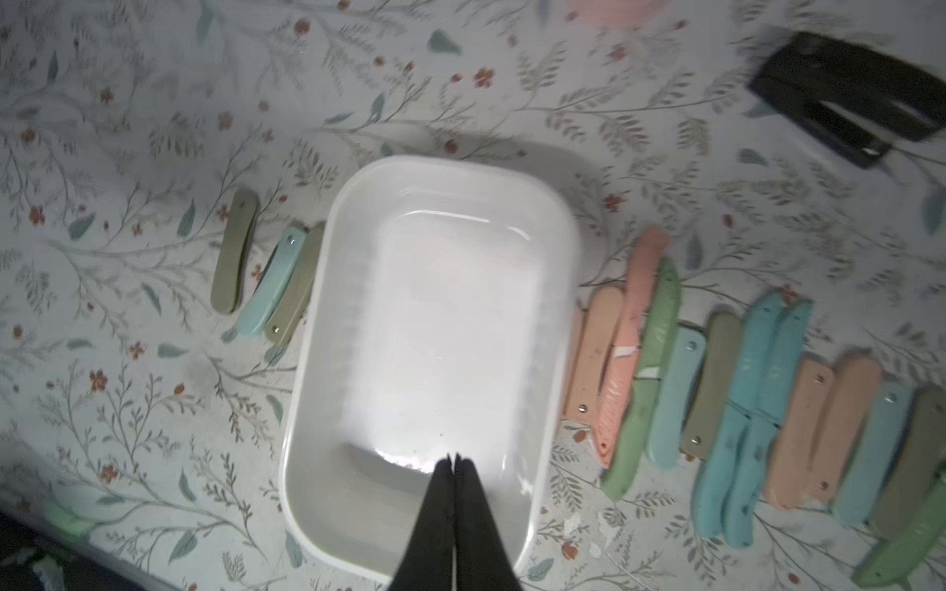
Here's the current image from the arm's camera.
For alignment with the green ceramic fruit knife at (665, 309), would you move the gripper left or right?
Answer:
right
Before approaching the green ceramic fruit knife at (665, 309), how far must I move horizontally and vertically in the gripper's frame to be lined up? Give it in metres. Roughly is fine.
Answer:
0.15 metres to the right, then 0.04 metres down
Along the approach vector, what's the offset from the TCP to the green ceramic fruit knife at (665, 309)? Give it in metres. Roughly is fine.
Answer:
about 0.16 metres
